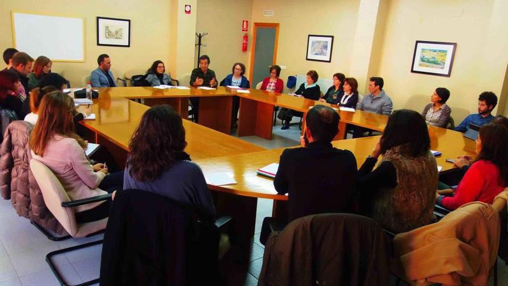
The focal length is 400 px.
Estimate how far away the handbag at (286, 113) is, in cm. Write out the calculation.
Endpoints: (278, 113), (292, 116)
Actual span ≈ 25.1 cm
Apparent span = √((292 - 278)² + (116 - 113)²) = 14 px
Depth = focal length · actual span / apparent span = 400 · 25.1 / 14 = 717.1 cm
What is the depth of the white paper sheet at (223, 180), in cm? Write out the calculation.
Endpoints: (205, 179), (235, 180)
Actual span ≈ 16.4 cm
Apparent span = √((235 - 205)² + (180 - 179)²) = 30 px
Depth = focal length · actual span / apparent span = 400 · 16.4 / 30 = 218.7 cm
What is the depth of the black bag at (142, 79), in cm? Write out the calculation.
Endpoints: (132, 83), (150, 83)
Actual span ≈ 29.1 cm
Apparent span = 150 - 132 = 18 px
Depth = focal length · actual span / apparent span = 400 · 29.1 / 18 = 646.7 cm
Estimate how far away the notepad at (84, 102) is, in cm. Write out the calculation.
Endpoints: (74, 101), (92, 101)
Actual span ≈ 20.3 cm
Apparent span = 92 - 74 = 18 px
Depth = focal length · actual span / apparent span = 400 · 20.3 / 18 = 451.1 cm
